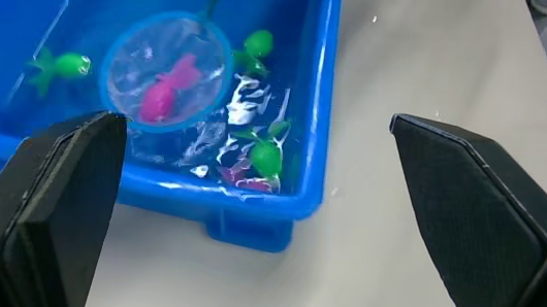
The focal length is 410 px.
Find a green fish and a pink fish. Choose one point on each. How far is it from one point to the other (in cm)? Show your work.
Green fish: at (68, 66), depth ~ 23.7 cm
Pink fish: at (165, 87), depth ~ 21.6 cm
Difference in the image plane ~ 6.2 cm
Depth difference = 23.7 - 21.6 = 2.1 cm
Distance = sqrt(difference in the image plane**2 + depth difference**2) = sqrt(6.2**2 + 2.1**2) = 6.5 cm
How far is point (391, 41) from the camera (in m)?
0.301
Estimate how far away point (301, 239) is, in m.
0.220
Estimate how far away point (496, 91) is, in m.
0.274
